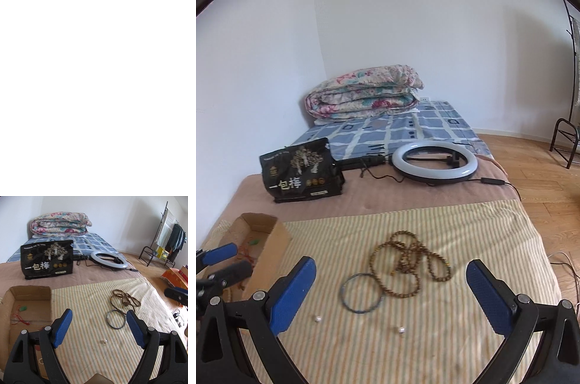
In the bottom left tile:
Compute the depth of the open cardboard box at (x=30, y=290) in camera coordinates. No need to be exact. Approx. 0.22 meters.
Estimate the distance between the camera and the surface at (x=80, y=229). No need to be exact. Approx. 0.89 meters.
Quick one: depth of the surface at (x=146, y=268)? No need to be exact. Approx. 1.52 meters.
